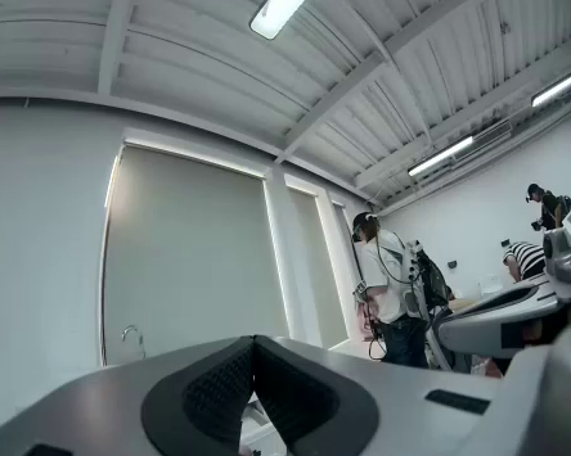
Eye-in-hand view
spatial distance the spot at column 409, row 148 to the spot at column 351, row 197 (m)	1.34
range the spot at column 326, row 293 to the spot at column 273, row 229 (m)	1.02
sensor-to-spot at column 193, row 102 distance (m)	1.53
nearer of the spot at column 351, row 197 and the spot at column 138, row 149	spot at column 138, row 149
